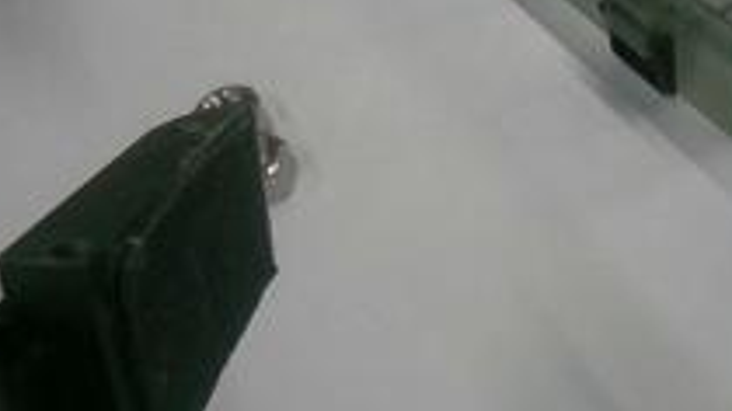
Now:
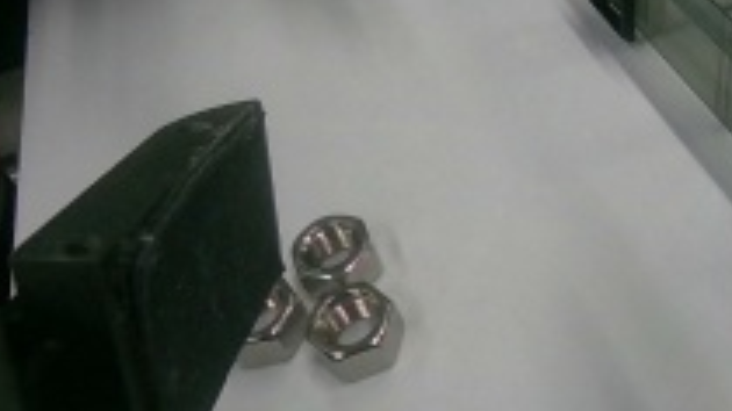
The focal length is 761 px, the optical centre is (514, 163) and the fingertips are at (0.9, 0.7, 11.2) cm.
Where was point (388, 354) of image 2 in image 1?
[286, 185]
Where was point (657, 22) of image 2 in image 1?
out of view
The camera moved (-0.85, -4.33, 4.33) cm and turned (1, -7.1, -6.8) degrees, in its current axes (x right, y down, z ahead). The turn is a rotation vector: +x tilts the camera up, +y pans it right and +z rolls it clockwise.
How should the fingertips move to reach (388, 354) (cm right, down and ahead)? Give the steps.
In image 1: (286, 185)
Lens distortion: small
With the camera's turn undone = (286, 185) rotated by (-1, 7.1, 6.8) degrees = (384, 177)
Parallax in y = 177 - 354 = -177 px
Pixels from centre = 177 - 163 = 14 px
Depth = (focal length × move down - pixels from centre × move ahead) / parallax = (761 × (-4.33) - 14 × 4.33) / (-177) = (-3295.13 - 60.62) / (-177) = -3355.75 / (-177) = 19.0 cm
Right of the camera = (x - centre x) × depth / focal length = (388 - 514) × 19.0 / 761 = -3.1 cm
Down from the camera = (y - centre y) × depth / focal length = (354 - 163) × 19.0 / 761 = 4.8 cm
From the fingertips = (right, down, depth) - fingertips = (-3.1, 4.8, 19.0) - (0.9, 0.7, 11.2) = (-4.0, 4.1, 7.8) cm
Between the fingers? no
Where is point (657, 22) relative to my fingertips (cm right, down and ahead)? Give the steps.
In image 1: out of view, so can't triangulate
Depth by eye ≈ 24.1 cm
Right of the camera = (x - centre x) × depth / focal length = (657 - 514) × 24.1 / 761 = 4.5 cm
Down from the camera = (y - centre y) × depth / focal length = (22 - 163) × 24.1 / 761 = -4.5 cm
From the fingertips = (right, down, depth) - fingertips = (4.5, -4.5, 24.1) - (0.9, 0.7, 11.2) = (3.6, -5.2, 12.9) cm
Between the fingers? no
